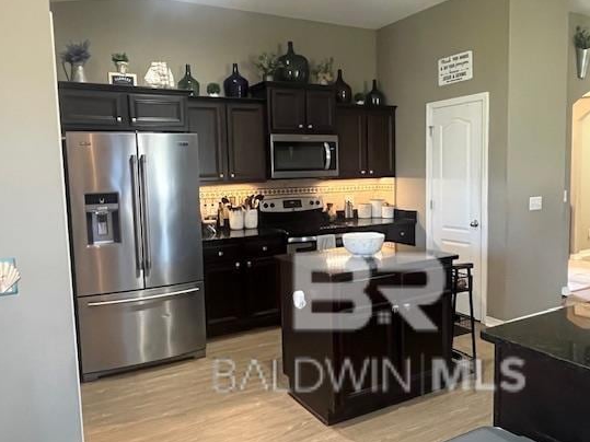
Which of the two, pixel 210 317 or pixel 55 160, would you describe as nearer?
pixel 55 160

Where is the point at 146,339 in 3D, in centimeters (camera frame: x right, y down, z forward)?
(-115, 92, 373)

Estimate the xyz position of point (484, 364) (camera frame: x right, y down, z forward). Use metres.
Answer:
(1.45, 1.10, 3.69)

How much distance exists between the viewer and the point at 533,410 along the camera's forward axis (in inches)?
63.5

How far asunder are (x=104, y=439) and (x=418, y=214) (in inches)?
151

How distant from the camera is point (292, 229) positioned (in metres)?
4.76

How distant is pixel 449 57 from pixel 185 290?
11.1 feet

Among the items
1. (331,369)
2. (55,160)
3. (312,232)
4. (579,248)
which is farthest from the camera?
(579,248)

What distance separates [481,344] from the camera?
4.19 m

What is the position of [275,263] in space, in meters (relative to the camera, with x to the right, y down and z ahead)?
(-0.19, 0.40, 4.56)

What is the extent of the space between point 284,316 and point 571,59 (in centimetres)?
445

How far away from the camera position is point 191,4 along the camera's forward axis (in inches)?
185

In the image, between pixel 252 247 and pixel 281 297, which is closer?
pixel 281 297

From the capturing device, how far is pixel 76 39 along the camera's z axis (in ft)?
13.9

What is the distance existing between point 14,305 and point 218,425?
4.91ft

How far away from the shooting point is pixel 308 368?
10.1 ft

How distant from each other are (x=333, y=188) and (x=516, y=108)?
209 cm

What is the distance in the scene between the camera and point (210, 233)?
451cm

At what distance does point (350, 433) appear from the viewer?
110 inches

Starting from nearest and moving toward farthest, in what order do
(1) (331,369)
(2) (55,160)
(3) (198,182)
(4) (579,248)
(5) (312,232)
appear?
(2) (55,160) < (1) (331,369) < (3) (198,182) < (5) (312,232) < (4) (579,248)

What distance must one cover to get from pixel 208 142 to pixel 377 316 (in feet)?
8.13

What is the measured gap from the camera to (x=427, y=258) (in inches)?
121

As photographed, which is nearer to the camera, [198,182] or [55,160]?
[55,160]
